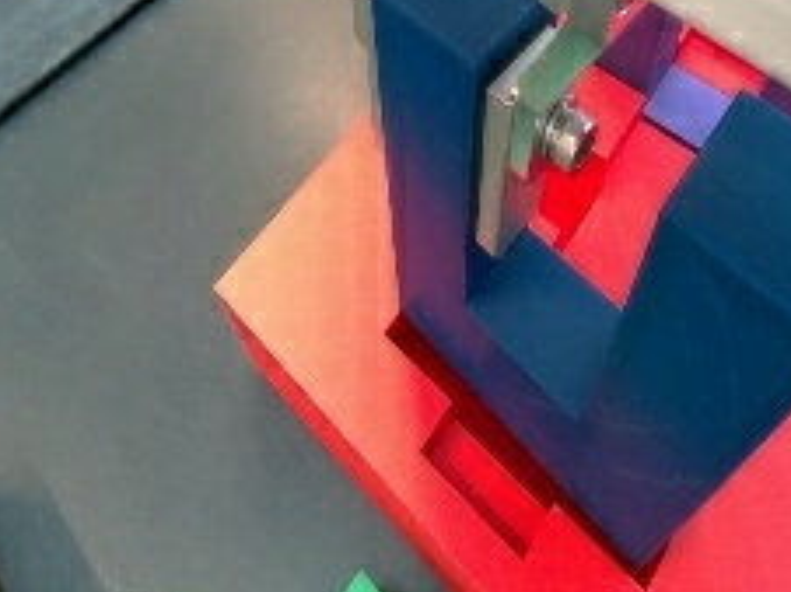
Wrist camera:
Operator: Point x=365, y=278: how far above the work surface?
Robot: 5.4 cm.
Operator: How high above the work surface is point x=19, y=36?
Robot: 1.9 cm.
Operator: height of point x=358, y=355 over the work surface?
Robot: 5.4 cm.
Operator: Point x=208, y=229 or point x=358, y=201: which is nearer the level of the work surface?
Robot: Point x=208, y=229.
